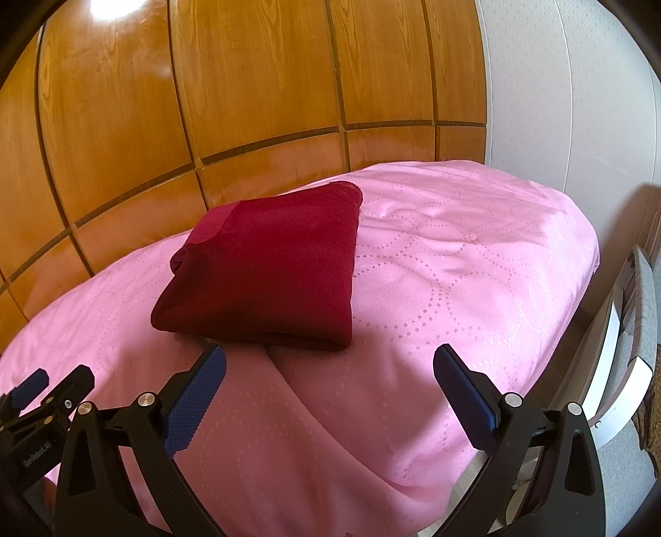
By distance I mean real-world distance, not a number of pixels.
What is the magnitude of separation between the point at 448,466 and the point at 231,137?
2.218 ft

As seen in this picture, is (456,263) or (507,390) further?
(456,263)

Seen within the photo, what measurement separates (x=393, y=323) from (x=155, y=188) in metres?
0.58

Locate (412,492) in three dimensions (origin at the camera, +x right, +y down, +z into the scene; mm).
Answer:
(59, 156, 132)

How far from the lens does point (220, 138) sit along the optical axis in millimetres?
493

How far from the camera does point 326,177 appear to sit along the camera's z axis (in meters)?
0.68

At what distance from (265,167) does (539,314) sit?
0.63 meters

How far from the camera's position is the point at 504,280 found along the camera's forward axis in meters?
0.27

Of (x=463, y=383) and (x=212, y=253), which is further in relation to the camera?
(x=212, y=253)

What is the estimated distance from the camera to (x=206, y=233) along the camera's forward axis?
0.34m

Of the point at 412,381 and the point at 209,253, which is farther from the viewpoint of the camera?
the point at 209,253

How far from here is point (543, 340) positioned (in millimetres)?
241

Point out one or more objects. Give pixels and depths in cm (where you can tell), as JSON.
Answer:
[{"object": "dark red garment", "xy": [265, 272], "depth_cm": 24.9}, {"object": "grey chair", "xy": [643, 322]}, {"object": "wooden wall panels", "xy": [248, 82], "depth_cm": 44.5}]

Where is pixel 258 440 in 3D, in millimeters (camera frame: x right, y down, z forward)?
(-56, 124, 162)

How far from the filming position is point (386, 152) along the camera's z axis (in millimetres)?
710

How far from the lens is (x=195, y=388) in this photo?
0.258 ft

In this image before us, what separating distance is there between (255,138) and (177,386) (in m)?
0.60

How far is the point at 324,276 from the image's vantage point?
0.25 meters
